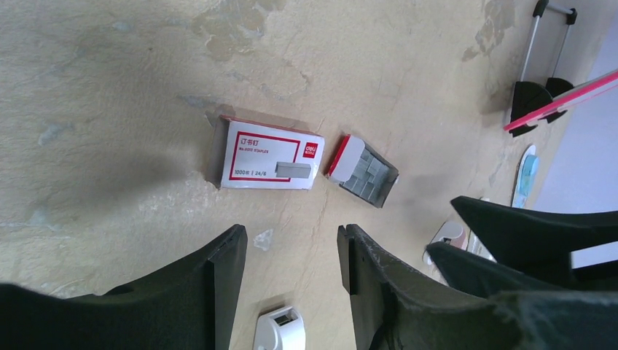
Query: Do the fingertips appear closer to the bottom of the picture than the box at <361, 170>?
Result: Yes.
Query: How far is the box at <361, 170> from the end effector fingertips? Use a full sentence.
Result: The separation between the fingertips and the box at <361, 170> measures 11.8 centimetres.
